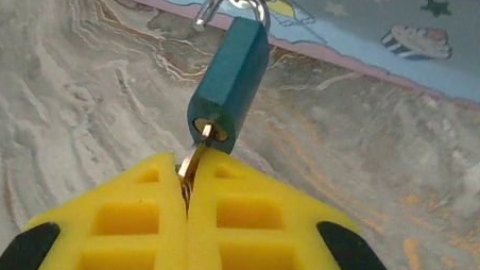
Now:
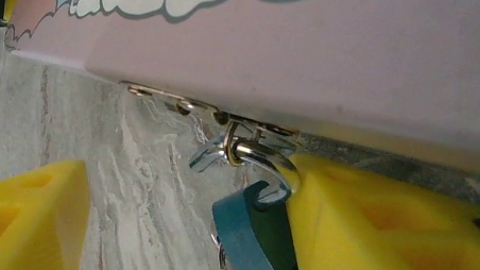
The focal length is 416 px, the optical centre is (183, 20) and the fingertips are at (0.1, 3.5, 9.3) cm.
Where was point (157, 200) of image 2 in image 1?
[103, 120]
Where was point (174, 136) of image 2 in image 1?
[125, 62]
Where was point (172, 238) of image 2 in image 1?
[128, 153]
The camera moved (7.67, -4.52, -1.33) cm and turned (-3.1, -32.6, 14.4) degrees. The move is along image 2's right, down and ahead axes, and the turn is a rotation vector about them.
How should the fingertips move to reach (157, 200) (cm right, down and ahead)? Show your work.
Same point in image 1: (103, 120)
Lens distortion: small
Without the rotation = (103, 120) rotated by (3.1, 32.6, -14.4) degrees = (373, 89)
Shift in x = 373 − 157 = 216 px
Pixels from centre = 373 − 183 = 190 px
Depth = (focal length × move right − pixels from centre × move ahead) ÷ shift = (416 × 7.67 − 190 × (-1.33)) ÷ 216 = (3190.72 − (-252.7)) ÷ 216 = 3443.42 ÷ 216 = 15.9 cm
Right of the camera = (x − centre x) × depth ÷ focal length = (157 − 183) × 15.9 ÷ 416 = -1.0 cm
Down from the camera = (y − centre y) × depth ÷ focal length = (200 − 20) × 15.9 ÷ 416 = 6.9 cm
Offset = (right, down, depth) − fingertips = (-1.0, 6.9, 15.9) − (0.1, 3.5, 9.3) = (-1.1, 3.4, 6.6) cm
Between the fingers? no
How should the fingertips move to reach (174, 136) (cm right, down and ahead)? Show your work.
Same point in image 1: (125, 62)
Lens distortion: small
Without the rotation = (125, 62) rotated by (3.1, 32.6, -14.4) degrees = (382, 24)
Shift in x = 382 − 174 = 208 px
Pixels from centre = 382 − 183 = 199 px
Depth = (focal length × move right − pixels from centre × move ahead) ÷ shift = (416 × 7.67 − 199 × (-1.33)) ÷ 208 = (3190.72 − (-264.67)) ÷ 208 = 3455.39 ÷ 208 = 16.6 cm
Right of the camera = (x − centre x) × depth ÷ focal length = (174 − 183) × 16.6 ÷ 416 = -0.4 cm
Down from the camera = (y − centre y) × depth ÷ focal length = (136 − 20) × 16.6 ÷ 416 = 4.6 cm
Offset = (right, down, depth) − fingertips = (-0.4, 4.6, 16.6) − (0.1, 3.5, 9.3) = (-0.5, 1.1, 7.3) cm
Between the fingers? no
